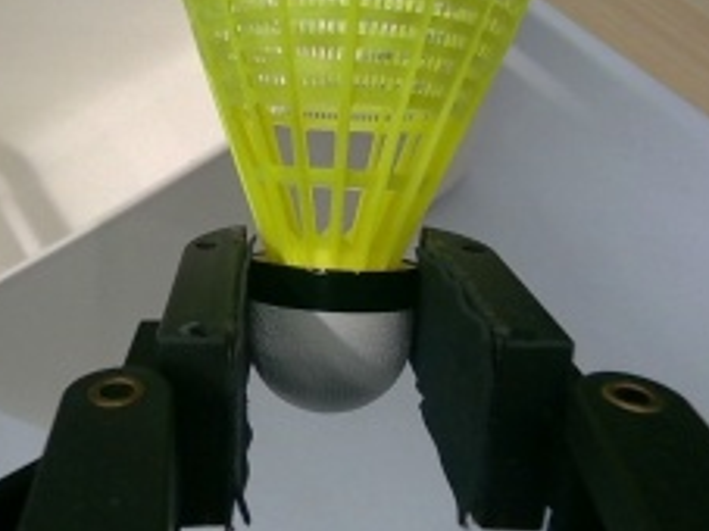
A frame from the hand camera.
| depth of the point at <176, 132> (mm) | 355 |
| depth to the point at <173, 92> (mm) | 366 |
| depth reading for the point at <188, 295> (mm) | 82 |
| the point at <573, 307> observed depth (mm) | 313 |
